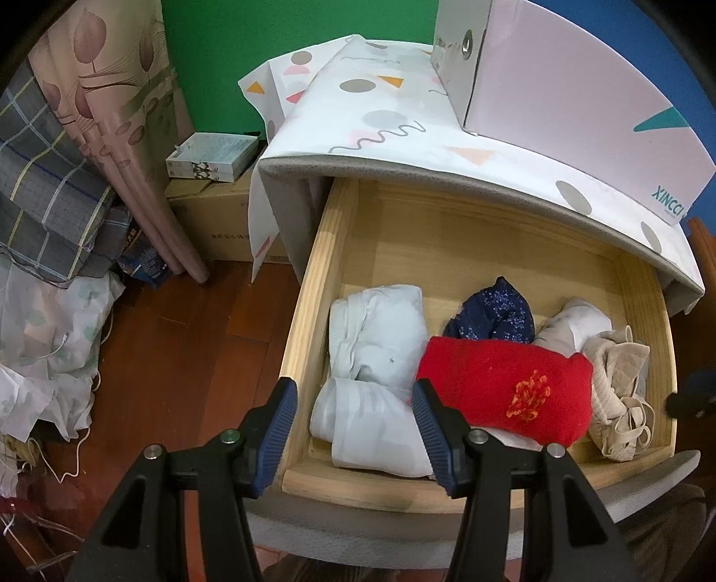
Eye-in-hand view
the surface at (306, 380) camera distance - 164 mm
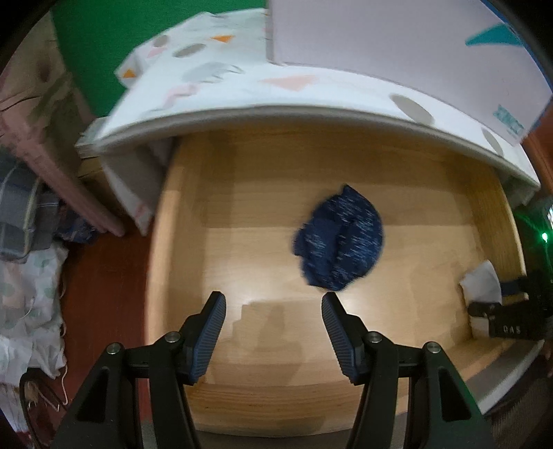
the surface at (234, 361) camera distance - 174 mm
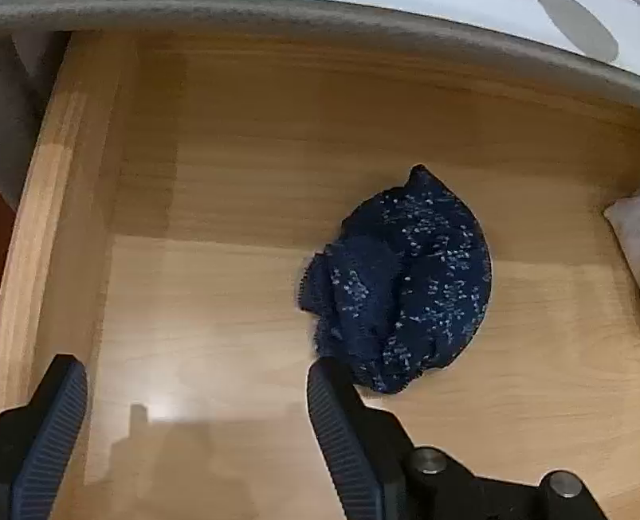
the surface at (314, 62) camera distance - 279 mm
